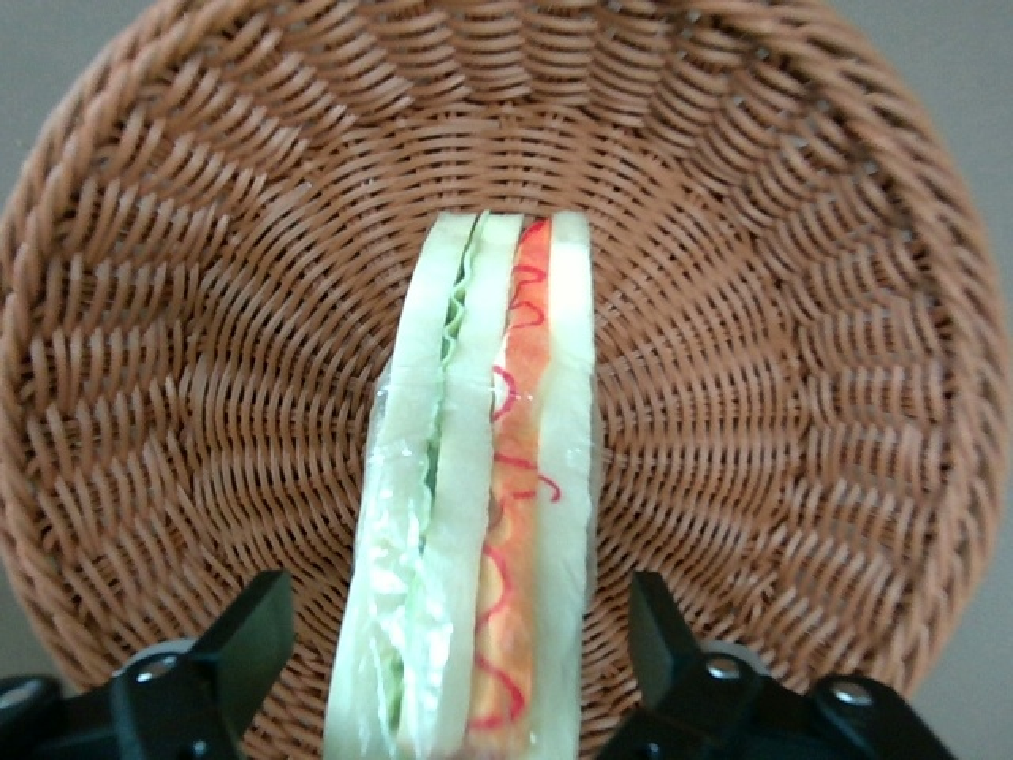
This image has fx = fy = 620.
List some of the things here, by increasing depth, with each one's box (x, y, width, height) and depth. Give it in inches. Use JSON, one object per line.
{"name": "wrapped hot dog sandwich", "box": [324, 212, 276, 548], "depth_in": 4.6}
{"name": "brown wicker basket", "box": [0, 0, 1008, 757], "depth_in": 7.9}

